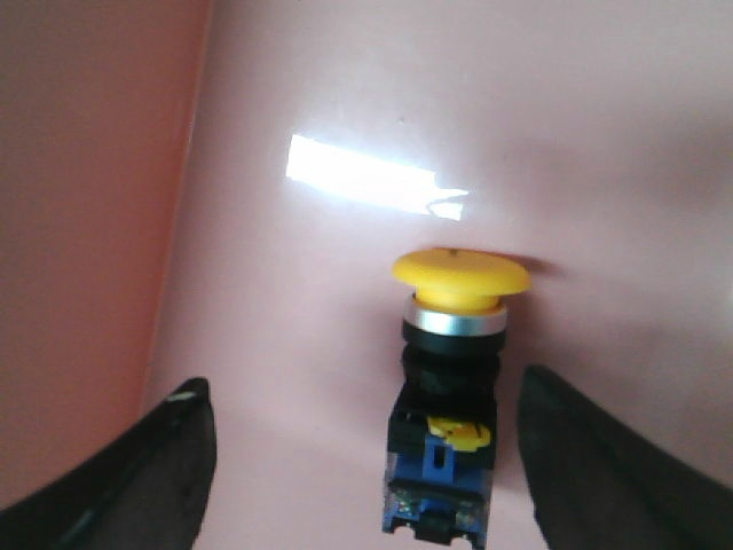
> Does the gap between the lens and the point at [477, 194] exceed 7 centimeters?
Yes.
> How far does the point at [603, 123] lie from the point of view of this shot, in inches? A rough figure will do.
7 inches.
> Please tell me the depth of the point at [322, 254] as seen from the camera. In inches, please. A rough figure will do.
8 inches.
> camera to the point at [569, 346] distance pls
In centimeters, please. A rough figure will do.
18 centimeters.
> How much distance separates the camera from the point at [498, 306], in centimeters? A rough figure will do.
16 centimeters.
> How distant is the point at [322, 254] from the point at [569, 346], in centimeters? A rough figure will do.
9 centimeters.
